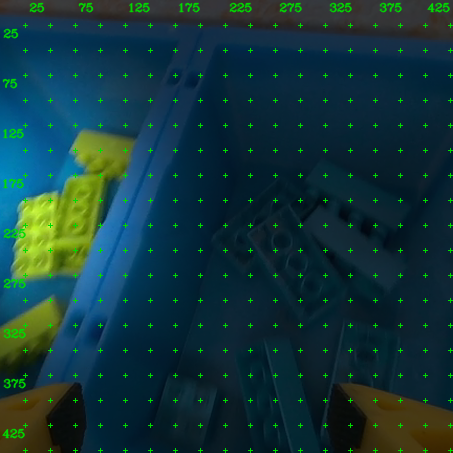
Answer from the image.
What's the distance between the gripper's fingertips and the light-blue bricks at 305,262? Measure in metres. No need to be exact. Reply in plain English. The gap is 0.17 metres.
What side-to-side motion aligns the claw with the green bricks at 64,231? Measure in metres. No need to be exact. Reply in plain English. 0.10 metres to the left, more or less.
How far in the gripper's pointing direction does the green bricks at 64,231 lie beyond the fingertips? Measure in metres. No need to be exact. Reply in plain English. About 0.21 metres along the axis.
